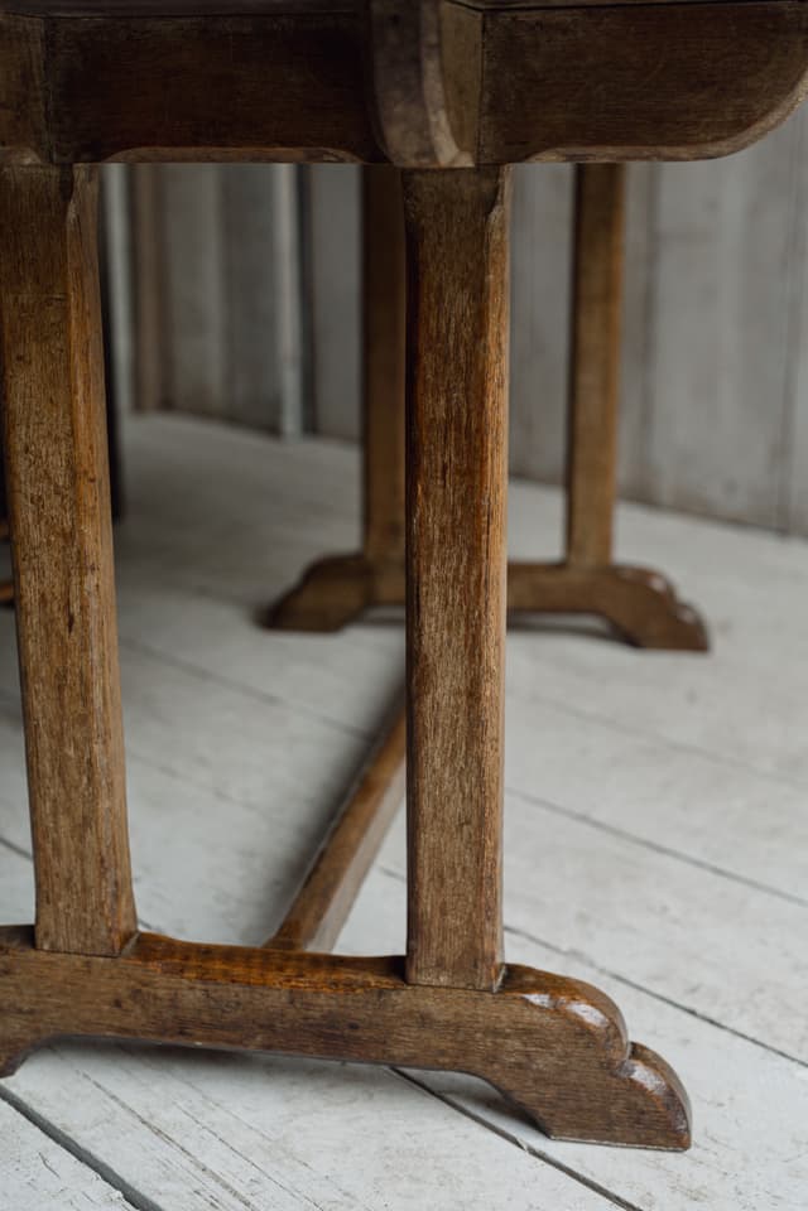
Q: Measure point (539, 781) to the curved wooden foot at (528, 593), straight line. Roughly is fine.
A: 46 centimeters
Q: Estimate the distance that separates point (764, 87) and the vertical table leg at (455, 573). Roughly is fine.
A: 43 centimeters
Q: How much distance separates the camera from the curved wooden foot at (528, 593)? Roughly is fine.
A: 285 centimeters
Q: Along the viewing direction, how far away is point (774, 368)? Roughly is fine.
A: 330 centimeters
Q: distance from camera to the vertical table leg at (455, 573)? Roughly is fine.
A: 186 centimeters
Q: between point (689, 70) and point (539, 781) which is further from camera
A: point (539, 781)
